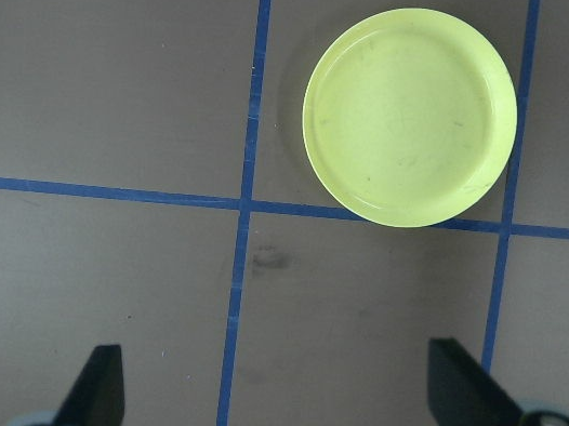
Estimate the camera's range to the yellow plate.
(a) 43.9 cm (b) 27.0 cm

(a)

I'd like to know the width of the yellow plate.
(a) 36.9 cm (b) 18.4 cm

(b)

